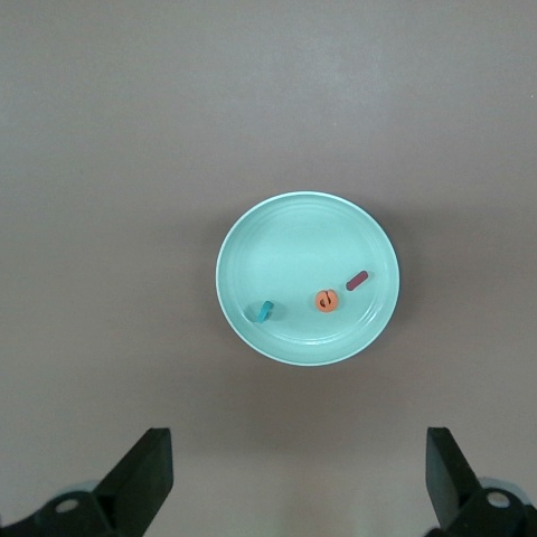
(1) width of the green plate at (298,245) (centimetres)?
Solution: I'd put it at 19.7cm.
